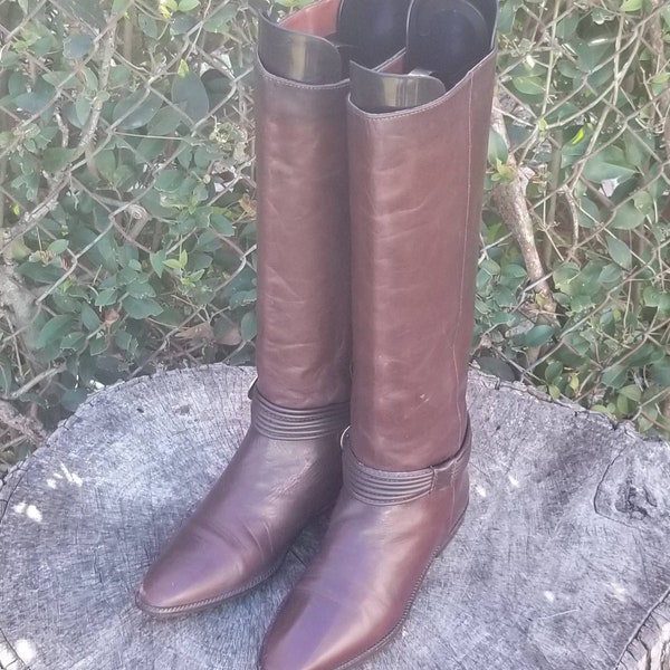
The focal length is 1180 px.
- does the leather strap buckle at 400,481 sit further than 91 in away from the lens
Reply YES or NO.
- NO.
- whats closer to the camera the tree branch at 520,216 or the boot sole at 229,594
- The boot sole.
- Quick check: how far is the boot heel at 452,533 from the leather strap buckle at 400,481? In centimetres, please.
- 10.0 cm.
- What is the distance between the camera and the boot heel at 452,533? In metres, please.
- 1.126 m.
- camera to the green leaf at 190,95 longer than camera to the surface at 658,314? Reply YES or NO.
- NO.
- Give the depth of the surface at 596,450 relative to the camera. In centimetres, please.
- 120.0 cm.
